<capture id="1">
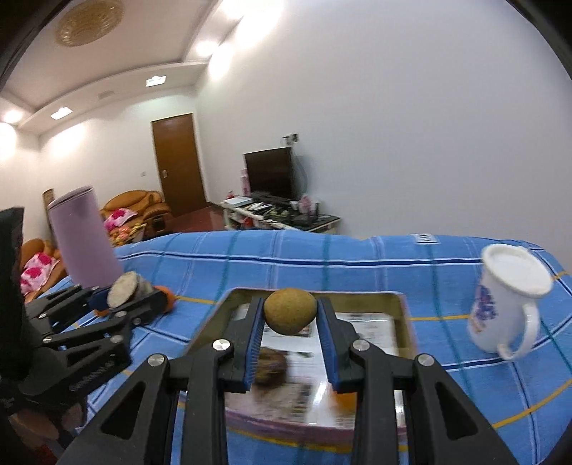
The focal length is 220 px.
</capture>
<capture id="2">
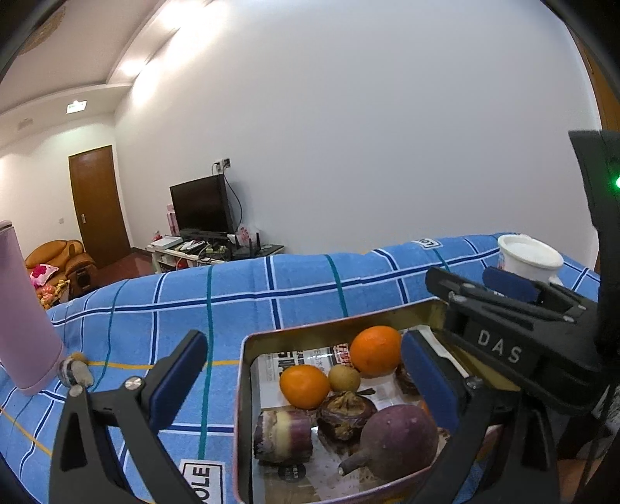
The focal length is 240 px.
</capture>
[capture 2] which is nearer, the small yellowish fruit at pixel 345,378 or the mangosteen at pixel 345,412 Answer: The mangosteen is closest.
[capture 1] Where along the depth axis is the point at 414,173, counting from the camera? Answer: 40.1 inches.
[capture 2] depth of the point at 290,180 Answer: 55.4 inches.
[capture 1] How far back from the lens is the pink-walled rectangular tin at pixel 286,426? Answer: The pink-walled rectangular tin at pixel 286,426 sits about 4.1 inches away.
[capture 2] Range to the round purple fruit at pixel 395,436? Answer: Roughly 3.8 inches.
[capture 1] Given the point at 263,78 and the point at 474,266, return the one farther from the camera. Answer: The point at 263,78 sits farther back.
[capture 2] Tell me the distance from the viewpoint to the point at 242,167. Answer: Somewhere near 61.2 inches.
